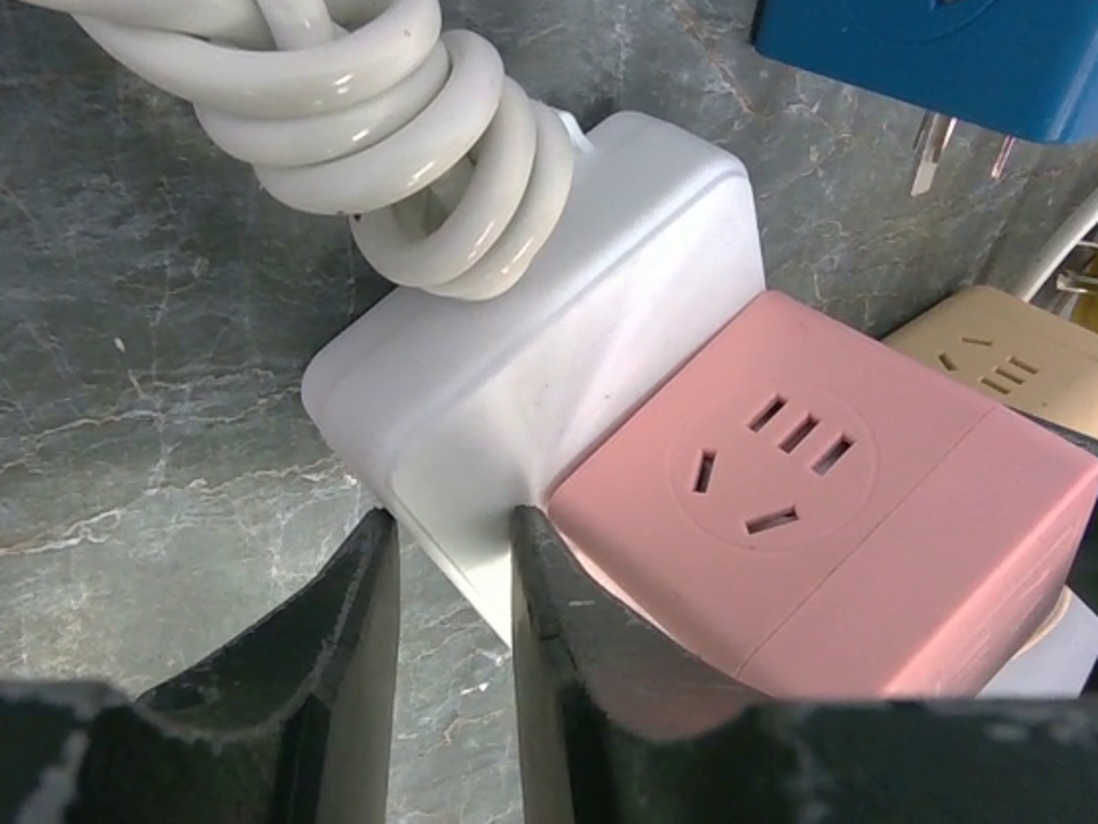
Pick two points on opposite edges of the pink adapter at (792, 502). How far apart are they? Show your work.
Actual span ≈ 7.9 cm
Edges: (628, 418), (1036, 626)
Span in the image = sqrt((1036 - 628)^2 + (626 - 418)^2) = 458 px
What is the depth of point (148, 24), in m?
0.089
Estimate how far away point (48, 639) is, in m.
0.143
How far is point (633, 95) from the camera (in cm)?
15.1
